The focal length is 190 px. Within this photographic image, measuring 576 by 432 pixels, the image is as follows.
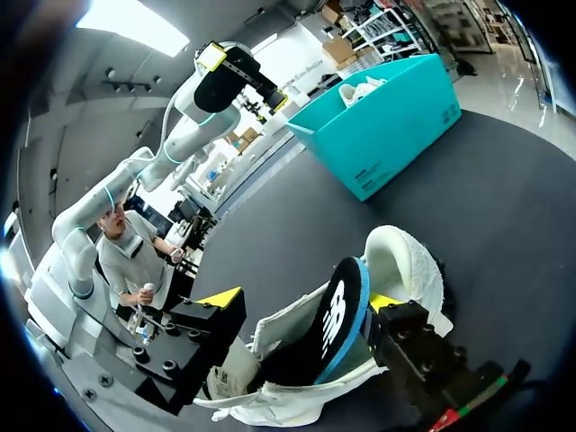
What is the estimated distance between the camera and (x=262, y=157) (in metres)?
1.27

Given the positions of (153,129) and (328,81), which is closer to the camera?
(328,81)

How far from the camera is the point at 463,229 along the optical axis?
0.503ft

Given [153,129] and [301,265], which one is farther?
[153,129]

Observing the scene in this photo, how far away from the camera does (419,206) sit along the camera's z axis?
0.22 metres

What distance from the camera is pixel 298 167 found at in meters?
0.61

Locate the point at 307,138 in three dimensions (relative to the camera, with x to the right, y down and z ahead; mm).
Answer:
(12, -140, 296)

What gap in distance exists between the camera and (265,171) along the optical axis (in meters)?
1.16

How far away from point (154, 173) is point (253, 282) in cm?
49.8

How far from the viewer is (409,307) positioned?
0.07 metres

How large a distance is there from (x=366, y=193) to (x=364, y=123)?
0.367 ft

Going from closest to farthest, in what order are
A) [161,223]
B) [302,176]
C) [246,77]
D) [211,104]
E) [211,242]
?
[246,77]
[211,104]
[302,176]
[211,242]
[161,223]

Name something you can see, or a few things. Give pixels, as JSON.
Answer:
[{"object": "black tongue", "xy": [335, 317]}]

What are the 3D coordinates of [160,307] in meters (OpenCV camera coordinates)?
(-0.936, 0.573, 0.914)

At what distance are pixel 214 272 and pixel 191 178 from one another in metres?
1.73

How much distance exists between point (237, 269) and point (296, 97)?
2147 millimetres

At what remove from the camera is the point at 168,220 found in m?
2.39

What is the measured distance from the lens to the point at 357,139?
0.24m
